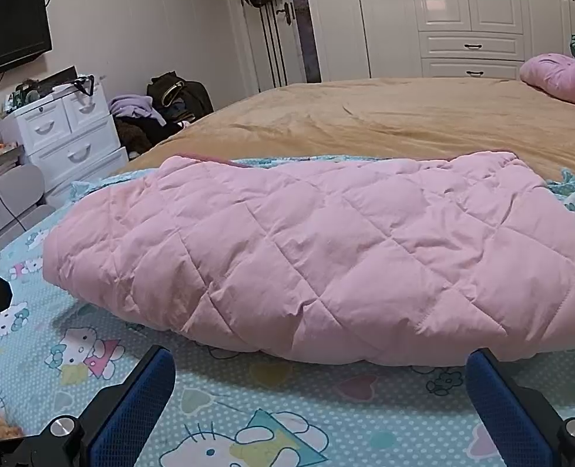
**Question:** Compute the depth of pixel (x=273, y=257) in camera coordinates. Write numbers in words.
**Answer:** twelve inches

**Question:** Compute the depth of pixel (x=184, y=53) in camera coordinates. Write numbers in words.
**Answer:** one hundred five inches

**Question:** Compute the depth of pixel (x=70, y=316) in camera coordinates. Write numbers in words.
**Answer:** sixteen inches

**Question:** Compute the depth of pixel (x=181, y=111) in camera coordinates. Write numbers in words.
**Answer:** ninety inches

